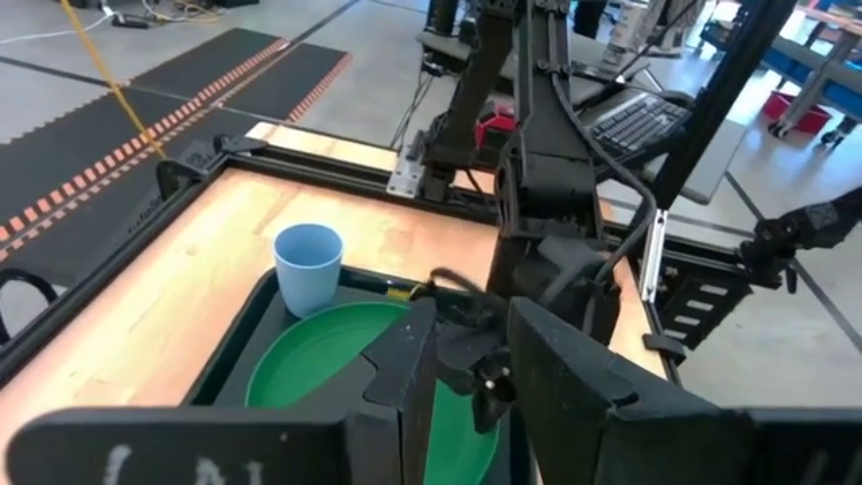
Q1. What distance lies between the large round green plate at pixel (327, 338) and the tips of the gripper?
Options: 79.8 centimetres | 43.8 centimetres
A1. 43.8 centimetres

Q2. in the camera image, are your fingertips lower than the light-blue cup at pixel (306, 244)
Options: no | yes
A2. yes

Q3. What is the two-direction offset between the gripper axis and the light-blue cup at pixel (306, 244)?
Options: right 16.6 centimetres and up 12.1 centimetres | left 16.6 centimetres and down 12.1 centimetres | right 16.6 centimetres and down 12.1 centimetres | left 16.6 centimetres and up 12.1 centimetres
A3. left 16.6 centimetres and down 12.1 centimetres

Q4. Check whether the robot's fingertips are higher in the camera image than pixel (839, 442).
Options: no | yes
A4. yes

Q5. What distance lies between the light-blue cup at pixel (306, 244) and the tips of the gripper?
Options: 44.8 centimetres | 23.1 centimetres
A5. 44.8 centimetres

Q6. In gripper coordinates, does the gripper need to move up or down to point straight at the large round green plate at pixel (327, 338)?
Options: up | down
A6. down

